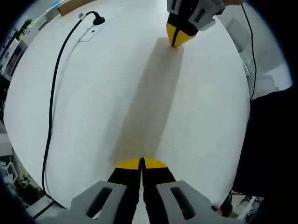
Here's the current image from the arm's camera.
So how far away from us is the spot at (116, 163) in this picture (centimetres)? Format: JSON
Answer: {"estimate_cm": 14.0}
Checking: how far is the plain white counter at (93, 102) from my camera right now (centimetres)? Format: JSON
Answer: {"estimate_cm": 14.9}
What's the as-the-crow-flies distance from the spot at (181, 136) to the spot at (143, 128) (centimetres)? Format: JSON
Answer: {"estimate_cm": 6.6}
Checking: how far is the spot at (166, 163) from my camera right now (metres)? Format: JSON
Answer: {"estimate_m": 0.148}
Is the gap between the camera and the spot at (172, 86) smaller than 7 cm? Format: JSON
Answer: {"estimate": false}
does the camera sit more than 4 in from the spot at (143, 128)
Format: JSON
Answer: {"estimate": true}
